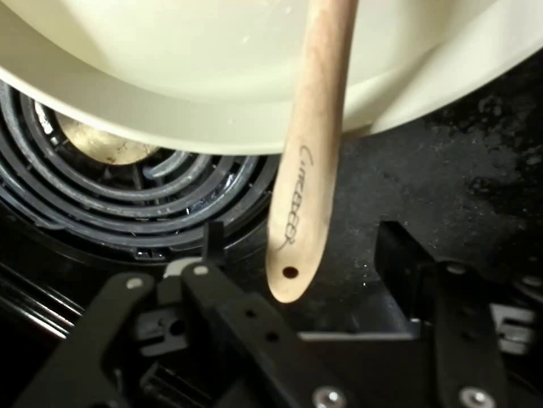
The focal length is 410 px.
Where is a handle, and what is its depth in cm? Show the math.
Position in the image: (303, 191)
Opposite edges: (284, 144), (338, 154)
Size in the image = √((338 − 284)² + (154 − 144)²) = 55 px
Actual size ≈ 1.8 cm
Depth = focal length × actual size ÷ size in the image = 410 × 1.8 ÷ 55 = 13.4 cm
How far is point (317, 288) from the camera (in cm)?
28.5
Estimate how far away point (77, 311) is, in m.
0.320
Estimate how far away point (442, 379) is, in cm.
7.6
